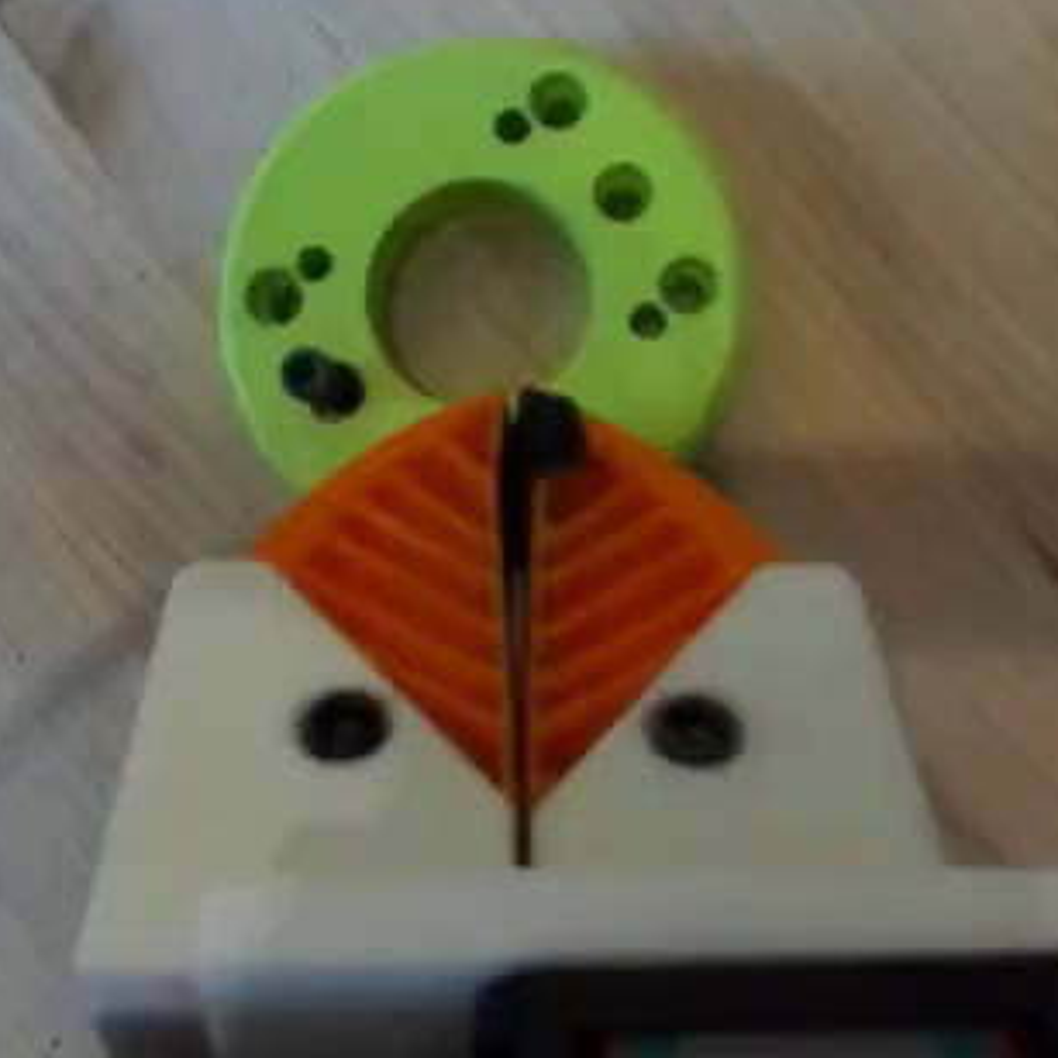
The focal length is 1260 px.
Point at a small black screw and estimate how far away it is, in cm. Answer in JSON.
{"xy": [694, 728], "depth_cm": 15.5}
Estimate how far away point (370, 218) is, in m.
0.22
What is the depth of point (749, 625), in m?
0.17
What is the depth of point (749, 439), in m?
0.24
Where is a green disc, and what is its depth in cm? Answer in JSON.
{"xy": [470, 115], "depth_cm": 22.6}
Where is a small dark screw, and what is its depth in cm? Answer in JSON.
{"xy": [318, 373], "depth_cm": 21.7}
